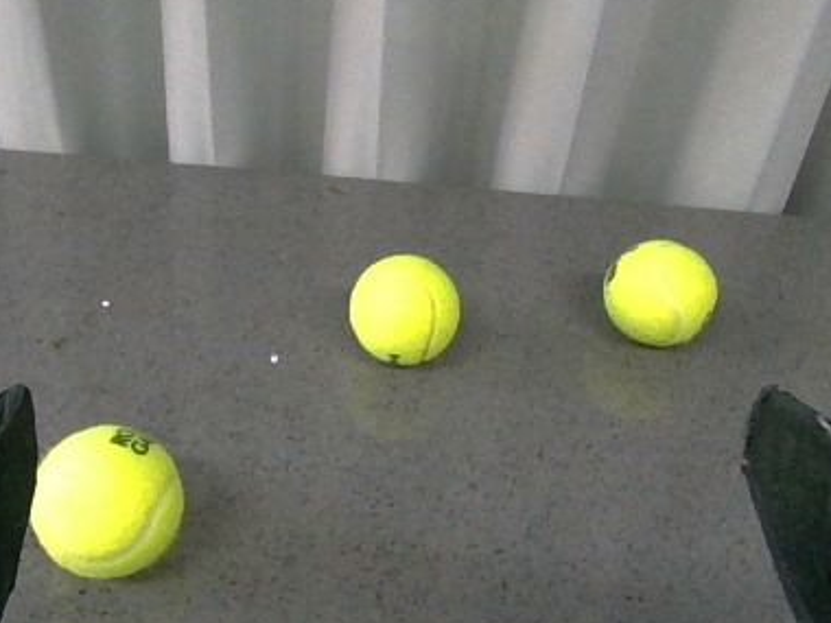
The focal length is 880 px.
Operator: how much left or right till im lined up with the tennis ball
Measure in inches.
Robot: 3.6 inches to the left.
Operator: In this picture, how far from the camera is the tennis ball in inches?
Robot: Its depth is about 14.4 inches.
